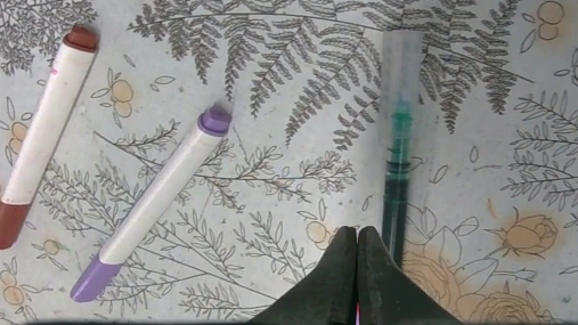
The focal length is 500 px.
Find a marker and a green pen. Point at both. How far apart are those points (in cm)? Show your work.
Marker: at (209, 130), depth: about 20.1 cm
Green pen: at (404, 40), depth: about 18.1 cm
Gap across the image: about 8.4 cm
Depth gap = 20.1 - 18.1 = 2.0 cm
Distance = sqrt(gap across the image^2 + depth gap^2) = sqrt(8.4^2 + 2.0^2) = 8.6 cm
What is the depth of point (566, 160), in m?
0.185
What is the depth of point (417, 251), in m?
0.207
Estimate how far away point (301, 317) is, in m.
0.079
